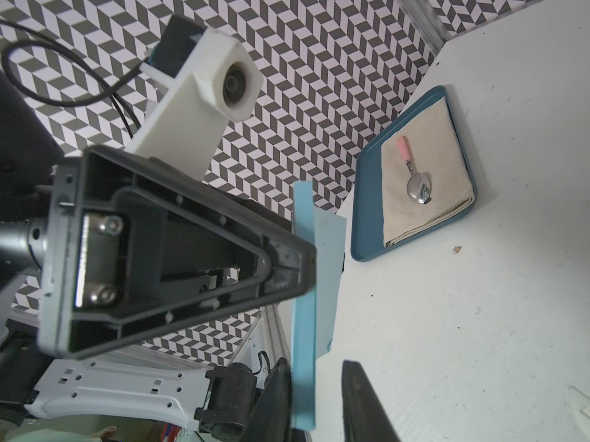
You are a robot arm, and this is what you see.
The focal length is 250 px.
[INFO] measured distance the dark blue tray at x=360, y=199 to the pink-handled spoon at x=418, y=183: 0.15 metres.
[INFO] measured distance the surface at x=437, y=322 to the surface at x=363, y=88: 0.49 metres.
[INFO] measured distance the surface at x=272, y=277 to the surface at x=386, y=39: 0.64 metres.
[INFO] measured distance the surface at x=90, y=382 to the surface at x=355, y=242: 0.42 metres.
[INFO] estimated depth of the pink-handled spoon at x=418, y=183: 0.38 metres.
[INFO] nearer to lens (the surface at x=386, y=39 / the surface at x=90, y=382): The surface at x=90, y=382.
[INFO] viewer distance to the surface at x=272, y=277: 0.09 metres.
[INFO] more remote of the surface at x=355, y=242 and the surface at x=363, y=88: The surface at x=363, y=88.
